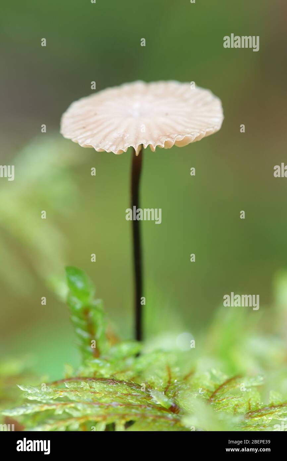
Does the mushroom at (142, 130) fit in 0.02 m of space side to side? yes
